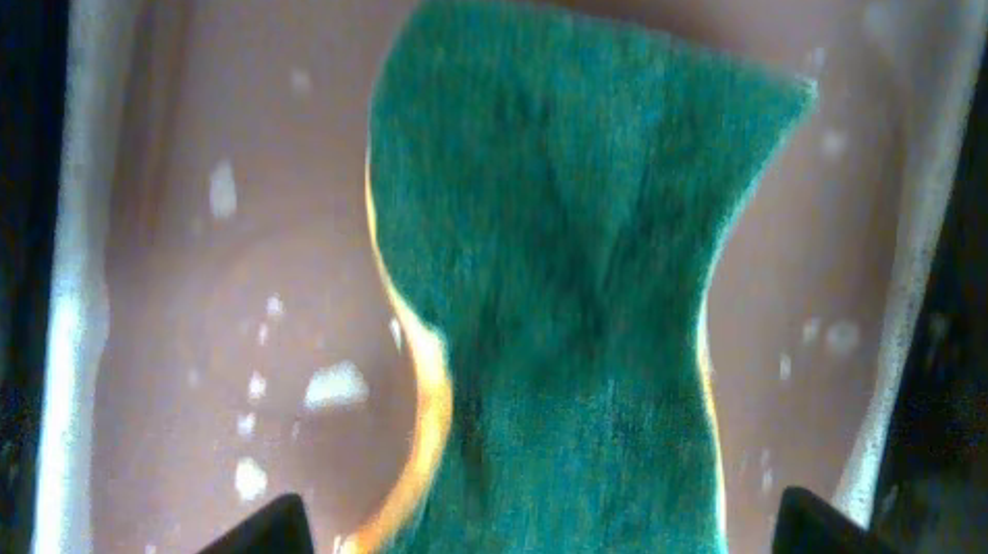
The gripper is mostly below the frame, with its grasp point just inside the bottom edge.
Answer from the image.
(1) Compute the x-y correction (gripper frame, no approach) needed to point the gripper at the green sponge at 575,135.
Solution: It's 0.2 inches right and 1.8 inches up.
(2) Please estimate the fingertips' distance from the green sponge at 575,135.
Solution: I estimate 2.4 inches.
